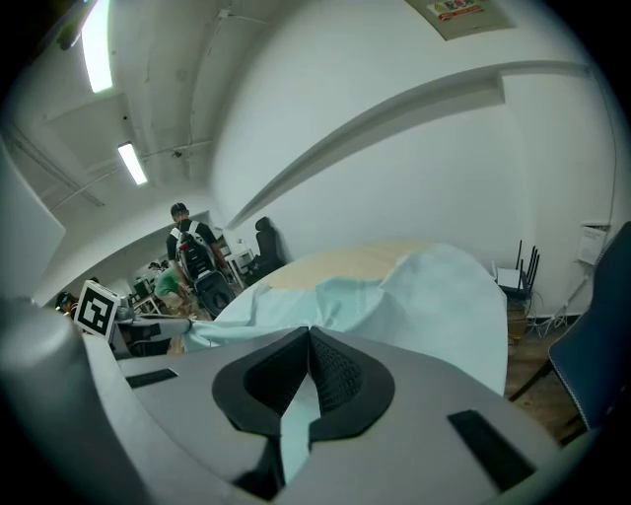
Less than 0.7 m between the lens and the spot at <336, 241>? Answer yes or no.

no

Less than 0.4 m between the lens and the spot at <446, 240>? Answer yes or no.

no

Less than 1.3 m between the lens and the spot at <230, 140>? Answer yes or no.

no

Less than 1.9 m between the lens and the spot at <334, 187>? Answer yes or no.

yes

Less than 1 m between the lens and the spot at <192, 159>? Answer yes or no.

no

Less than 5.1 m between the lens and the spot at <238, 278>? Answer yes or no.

yes

